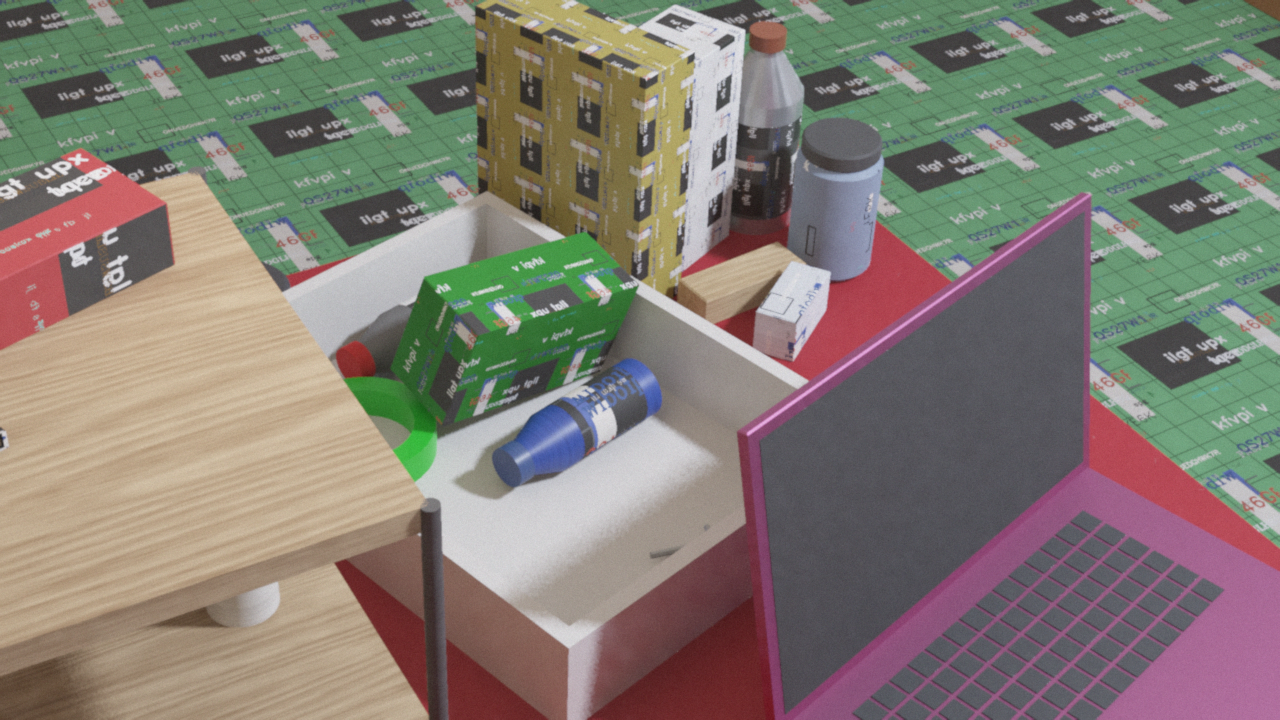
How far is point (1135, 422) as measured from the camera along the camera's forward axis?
294.6cm

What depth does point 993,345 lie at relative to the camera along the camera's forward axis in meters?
1.23

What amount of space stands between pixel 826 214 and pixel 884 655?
428 mm

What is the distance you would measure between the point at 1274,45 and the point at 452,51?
1687mm

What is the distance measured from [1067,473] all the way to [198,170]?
2.117 feet

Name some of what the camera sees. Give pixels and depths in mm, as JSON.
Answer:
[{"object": "block", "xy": [734, 283], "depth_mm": 1515}, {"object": "box", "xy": [587, 128], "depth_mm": 1438}]

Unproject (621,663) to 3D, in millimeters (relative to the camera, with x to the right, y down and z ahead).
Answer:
(-11, 188, 1185)

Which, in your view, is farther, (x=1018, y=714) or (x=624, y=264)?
(x=624, y=264)

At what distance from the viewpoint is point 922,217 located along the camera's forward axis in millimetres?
3380

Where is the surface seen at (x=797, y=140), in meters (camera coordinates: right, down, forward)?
(0.130, -0.182, 1.585)

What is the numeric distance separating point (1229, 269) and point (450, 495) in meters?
2.27

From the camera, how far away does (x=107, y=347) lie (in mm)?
943

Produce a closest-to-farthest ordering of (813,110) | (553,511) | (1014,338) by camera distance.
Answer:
(1014,338), (553,511), (813,110)

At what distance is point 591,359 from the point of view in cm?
143.3

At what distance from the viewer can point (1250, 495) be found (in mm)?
2820

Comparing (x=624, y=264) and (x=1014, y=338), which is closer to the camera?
(x=1014, y=338)

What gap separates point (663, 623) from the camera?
120.2cm

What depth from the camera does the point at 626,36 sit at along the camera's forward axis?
142.5cm
